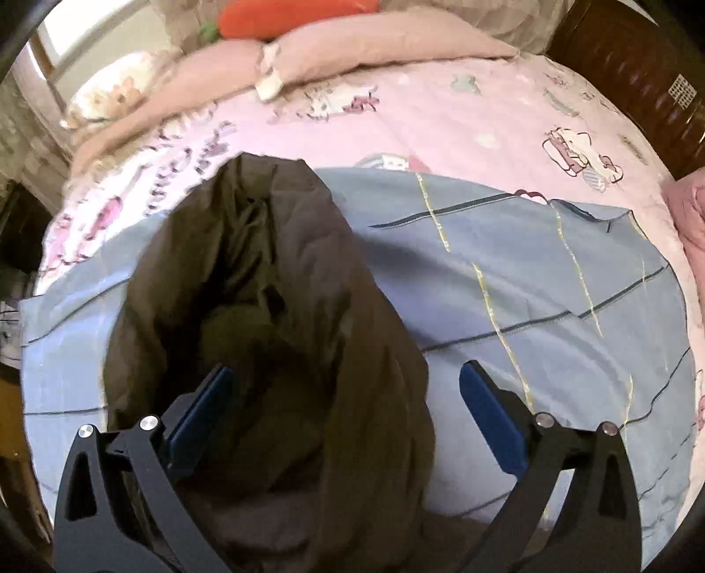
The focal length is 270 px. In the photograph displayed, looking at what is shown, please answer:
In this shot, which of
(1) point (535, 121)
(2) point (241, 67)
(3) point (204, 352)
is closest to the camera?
(3) point (204, 352)

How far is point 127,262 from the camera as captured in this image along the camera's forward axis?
27.4 cm

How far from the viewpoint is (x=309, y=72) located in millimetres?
411

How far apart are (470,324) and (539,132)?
0.364m

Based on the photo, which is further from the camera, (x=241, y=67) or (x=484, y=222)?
(x=241, y=67)

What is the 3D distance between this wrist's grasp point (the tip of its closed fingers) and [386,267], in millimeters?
128

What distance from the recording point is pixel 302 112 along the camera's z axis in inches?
13.91

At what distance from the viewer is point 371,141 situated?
30.8 cm

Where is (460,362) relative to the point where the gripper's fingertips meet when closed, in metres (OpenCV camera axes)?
(0.089, 0.023, 0.073)

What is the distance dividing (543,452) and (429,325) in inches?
6.67

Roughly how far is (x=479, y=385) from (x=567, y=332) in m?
0.192

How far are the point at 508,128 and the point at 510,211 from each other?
183mm

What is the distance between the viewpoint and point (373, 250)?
24.7 centimetres

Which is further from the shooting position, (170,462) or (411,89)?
(411,89)

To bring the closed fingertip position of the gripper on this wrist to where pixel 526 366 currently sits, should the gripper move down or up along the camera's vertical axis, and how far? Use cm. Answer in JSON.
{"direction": "down", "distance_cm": 3.0}

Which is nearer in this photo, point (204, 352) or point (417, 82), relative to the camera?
point (204, 352)

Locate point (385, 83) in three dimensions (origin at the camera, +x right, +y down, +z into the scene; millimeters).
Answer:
(63, -364, 375)

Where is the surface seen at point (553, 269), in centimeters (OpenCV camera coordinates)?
(20.8, -2.0, 22.1)

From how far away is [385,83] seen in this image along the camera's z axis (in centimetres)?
37.5

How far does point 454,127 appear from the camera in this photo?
12.26 inches

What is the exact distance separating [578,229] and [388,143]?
26.2cm

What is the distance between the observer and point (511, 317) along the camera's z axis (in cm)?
21.0

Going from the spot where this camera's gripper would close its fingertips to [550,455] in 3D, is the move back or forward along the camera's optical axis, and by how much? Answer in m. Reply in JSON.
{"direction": "back", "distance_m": 0.082}

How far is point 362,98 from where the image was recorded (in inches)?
13.98

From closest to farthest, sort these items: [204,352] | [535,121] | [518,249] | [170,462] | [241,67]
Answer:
1. [170,462]
2. [204,352]
3. [518,249]
4. [535,121]
5. [241,67]

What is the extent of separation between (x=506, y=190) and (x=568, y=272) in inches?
4.64

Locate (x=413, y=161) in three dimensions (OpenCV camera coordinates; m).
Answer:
(0.075, -0.150, 0.288)
